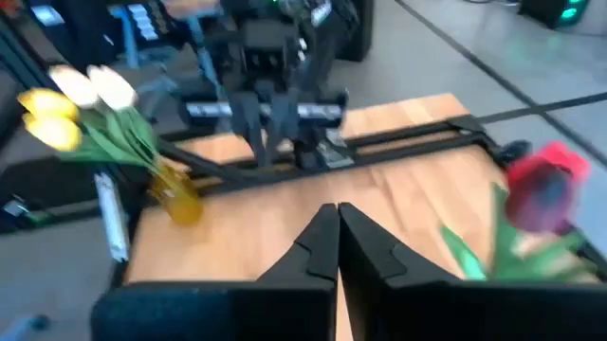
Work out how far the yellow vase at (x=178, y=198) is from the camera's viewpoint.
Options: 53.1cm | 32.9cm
53.1cm
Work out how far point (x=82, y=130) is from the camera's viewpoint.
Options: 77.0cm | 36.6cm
36.6cm
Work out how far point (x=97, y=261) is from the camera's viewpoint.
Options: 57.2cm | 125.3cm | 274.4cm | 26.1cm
57.2cm
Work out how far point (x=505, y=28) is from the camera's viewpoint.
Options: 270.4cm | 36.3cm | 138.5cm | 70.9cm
270.4cm
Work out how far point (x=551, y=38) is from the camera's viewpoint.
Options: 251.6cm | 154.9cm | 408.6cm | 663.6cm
251.6cm
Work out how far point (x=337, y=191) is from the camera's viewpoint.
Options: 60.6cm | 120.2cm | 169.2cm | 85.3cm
60.6cm
